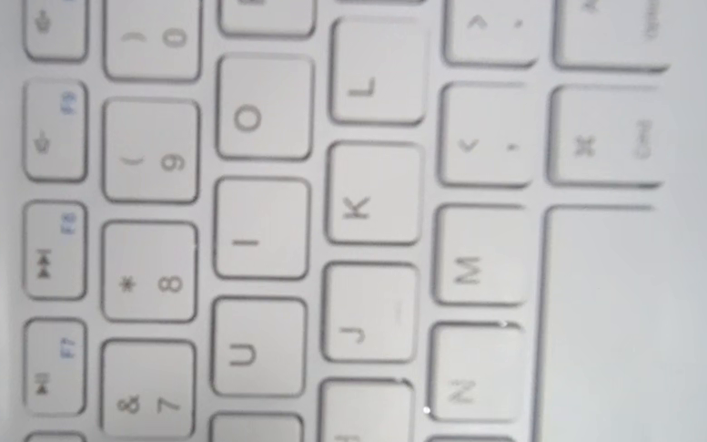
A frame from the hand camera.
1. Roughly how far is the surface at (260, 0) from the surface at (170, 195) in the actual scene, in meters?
Looks like 0.031 meters.
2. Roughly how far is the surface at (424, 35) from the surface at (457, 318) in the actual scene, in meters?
Looks like 0.041 meters.
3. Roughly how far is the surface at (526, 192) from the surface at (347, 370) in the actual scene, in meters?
Looks like 0.038 meters.
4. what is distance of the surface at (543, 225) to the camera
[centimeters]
Estimated at 10.7 centimeters.
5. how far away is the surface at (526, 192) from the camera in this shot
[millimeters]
I'd say 107 millimeters.
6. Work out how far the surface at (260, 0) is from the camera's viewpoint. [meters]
I'd say 0.095 meters.
